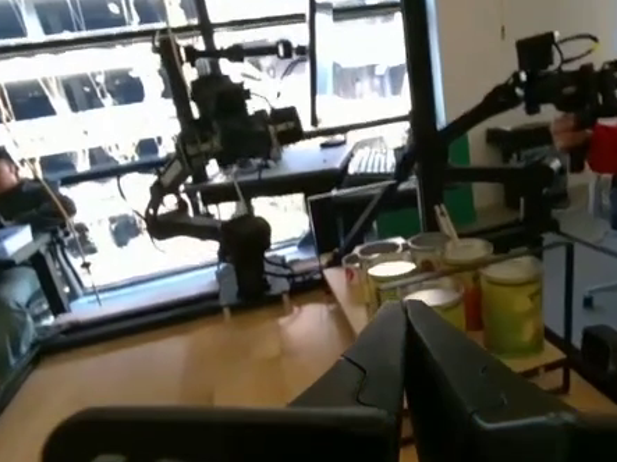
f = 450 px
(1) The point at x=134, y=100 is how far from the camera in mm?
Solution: 3053
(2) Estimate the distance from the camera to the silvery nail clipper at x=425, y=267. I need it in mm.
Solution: Not in view
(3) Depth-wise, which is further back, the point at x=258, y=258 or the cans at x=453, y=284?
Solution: point at x=258, y=258
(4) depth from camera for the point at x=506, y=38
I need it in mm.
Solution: 3029
